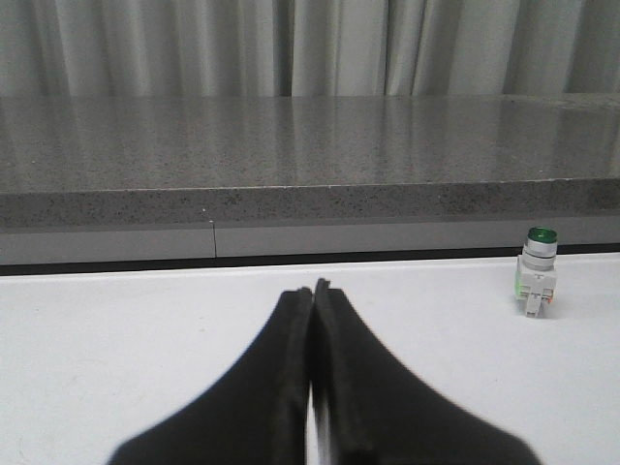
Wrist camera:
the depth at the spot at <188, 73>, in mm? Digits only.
1108
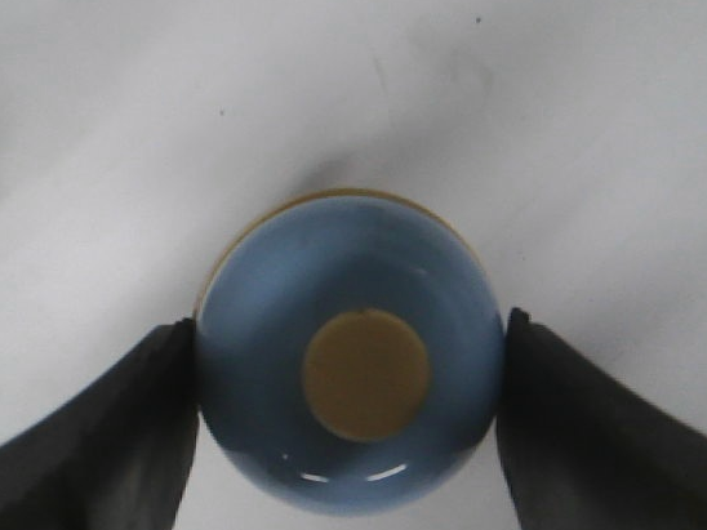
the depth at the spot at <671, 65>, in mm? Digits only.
207
